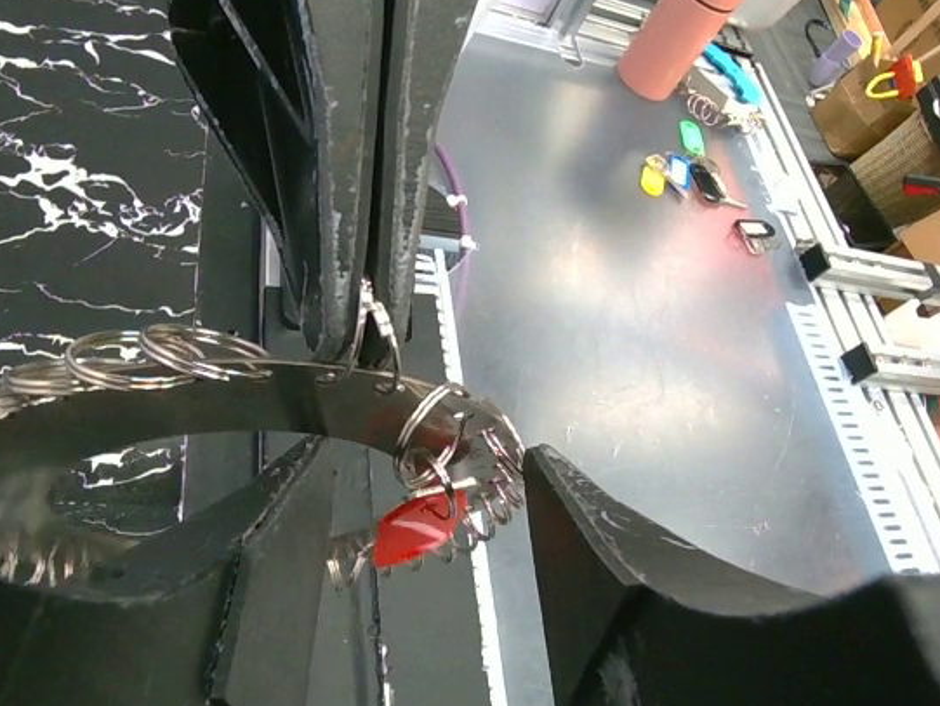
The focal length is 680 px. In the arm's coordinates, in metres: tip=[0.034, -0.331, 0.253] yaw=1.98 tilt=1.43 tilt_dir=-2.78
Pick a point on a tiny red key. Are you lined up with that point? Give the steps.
Tiny red key: at (419, 527)
Going straight down, the gripper lands at: (433, 459)
Error right in the image ≈ 0.000 m
Error up in the image ≈ -0.013 m
Image right, in the arm's axes = (cos(yaw), sin(yaw)) = (cos(1.98), sin(1.98)) = (-0.398, 0.917)
Image up, in the arm's axes = (-sin(yaw), cos(yaw)) = (-0.917, -0.398)
Move = error right · image right + error up · image up = 0.000 · (-0.398, 0.917) + (-0.013) · (-0.917, -0.398) = (0.012, 0.005) m
Target = tip + move = (0.034, -0.331) + (0.012, 0.005) = (0.046, -0.326) m
Length of the move = √(0.012² + 0.005²) = 0.013 m
Lined up (within 0.02 m)? 0.013 < 0.02, so yes
